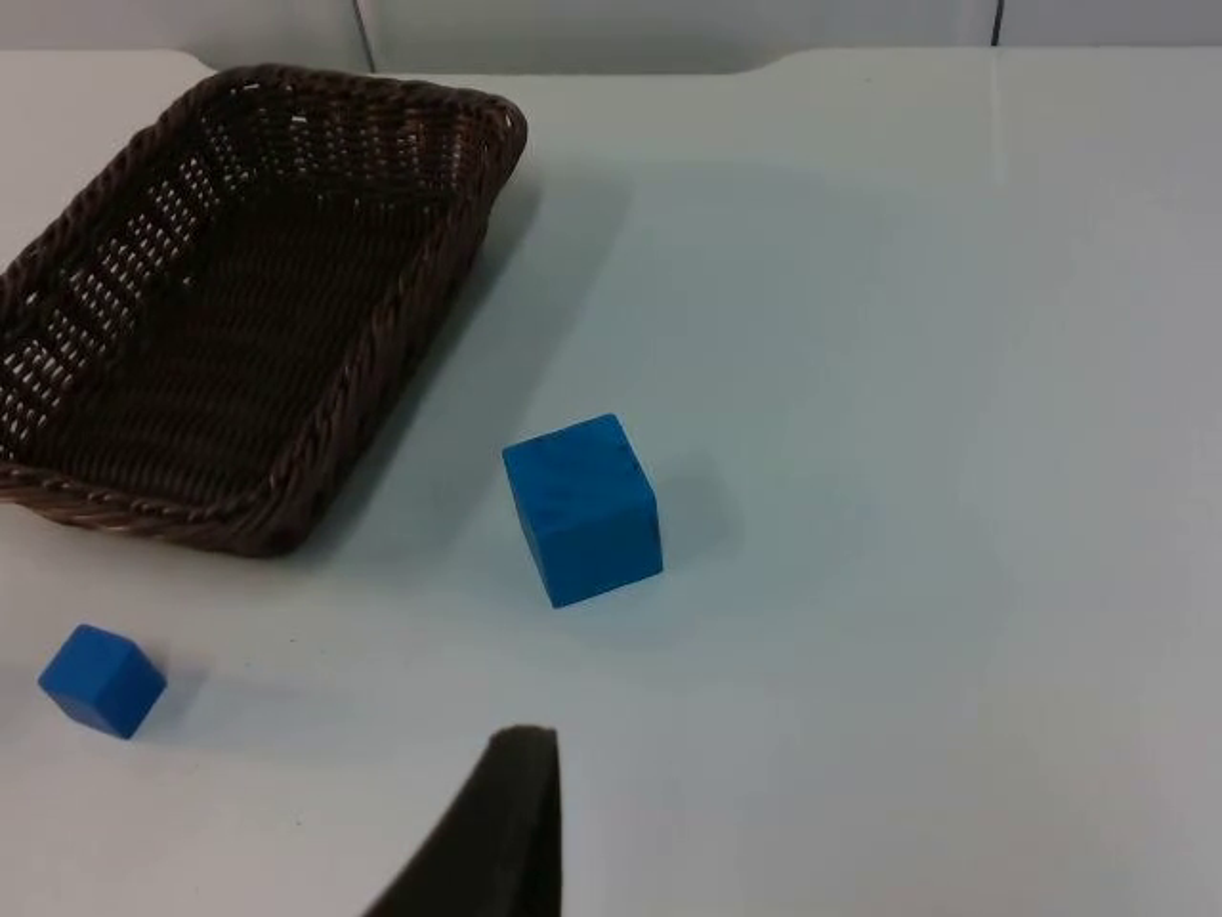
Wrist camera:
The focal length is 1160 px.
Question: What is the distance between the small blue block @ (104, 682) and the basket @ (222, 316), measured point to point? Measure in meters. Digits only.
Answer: 0.227

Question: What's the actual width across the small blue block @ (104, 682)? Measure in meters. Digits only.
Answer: 0.040

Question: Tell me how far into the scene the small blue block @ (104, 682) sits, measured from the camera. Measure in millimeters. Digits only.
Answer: 436

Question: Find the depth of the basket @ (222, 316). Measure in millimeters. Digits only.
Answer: 596

